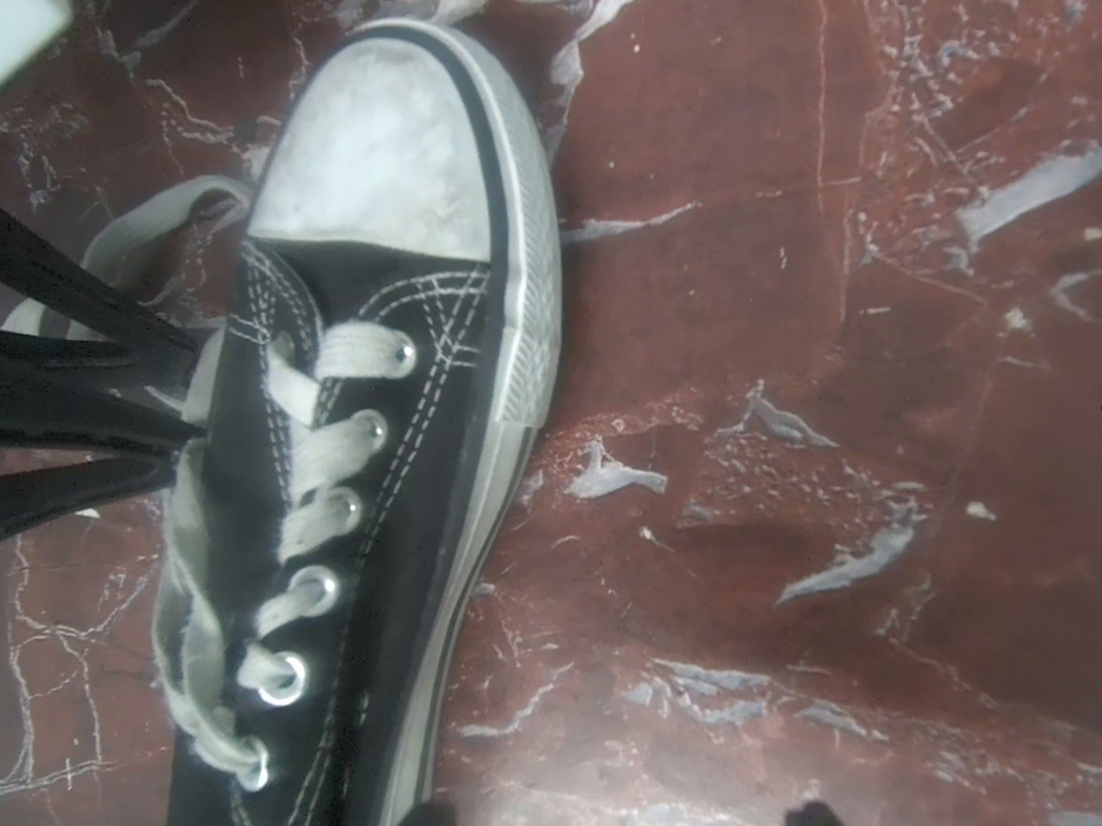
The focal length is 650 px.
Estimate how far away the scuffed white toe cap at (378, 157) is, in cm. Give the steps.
Real size ≈ 4.4 cm
Edges: (369, 242), (392, 39)
Size in pixels = √((392 - 369)² + (242 - 39)²) = 204 px
Depth = focal length × real size / size in pixels = 650 × 4.4 / 204 = 14.0 cm
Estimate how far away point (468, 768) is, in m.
0.174
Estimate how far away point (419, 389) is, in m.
0.139
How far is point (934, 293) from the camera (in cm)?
14.9
